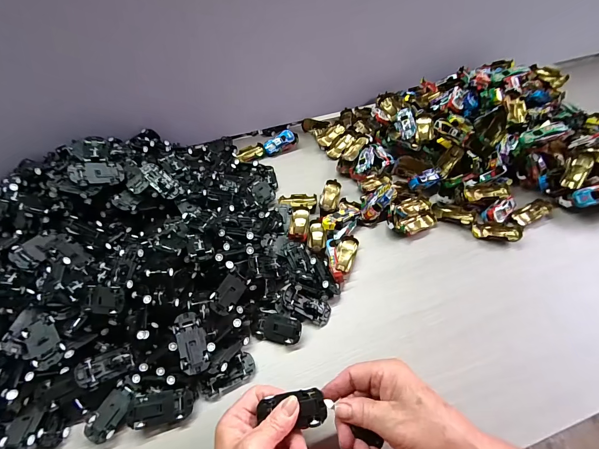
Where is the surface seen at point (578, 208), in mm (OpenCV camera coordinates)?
(431, -24, 475)

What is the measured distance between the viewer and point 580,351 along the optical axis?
0.368m

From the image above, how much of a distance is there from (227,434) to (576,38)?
1211mm

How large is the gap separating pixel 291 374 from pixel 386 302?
0.155m

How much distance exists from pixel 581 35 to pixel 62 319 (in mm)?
1291

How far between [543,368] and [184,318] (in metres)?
0.423

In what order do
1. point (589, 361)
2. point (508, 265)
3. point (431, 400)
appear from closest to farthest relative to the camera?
point (431, 400) < point (589, 361) < point (508, 265)

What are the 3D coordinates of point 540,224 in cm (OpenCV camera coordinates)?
(37.0, 0.0, 47.3)

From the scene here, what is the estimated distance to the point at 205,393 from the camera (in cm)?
34.9

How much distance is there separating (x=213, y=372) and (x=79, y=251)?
9.68 inches

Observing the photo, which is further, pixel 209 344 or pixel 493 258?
pixel 493 258

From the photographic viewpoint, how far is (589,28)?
81.2 centimetres

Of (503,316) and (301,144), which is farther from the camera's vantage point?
(301,144)

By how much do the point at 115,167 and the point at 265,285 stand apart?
0.910 feet

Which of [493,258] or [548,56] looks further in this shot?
[548,56]

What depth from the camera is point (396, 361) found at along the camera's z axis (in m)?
0.279

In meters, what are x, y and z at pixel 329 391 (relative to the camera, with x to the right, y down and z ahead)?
(0.028, 0.157, 0.289)

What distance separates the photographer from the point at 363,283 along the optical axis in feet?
1.407

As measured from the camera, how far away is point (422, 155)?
1.826 ft

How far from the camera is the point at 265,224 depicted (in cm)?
45.5

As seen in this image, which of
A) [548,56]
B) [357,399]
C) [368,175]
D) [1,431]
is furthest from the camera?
[548,56]

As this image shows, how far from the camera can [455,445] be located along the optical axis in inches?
8.98

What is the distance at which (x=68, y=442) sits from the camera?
323 millimetres
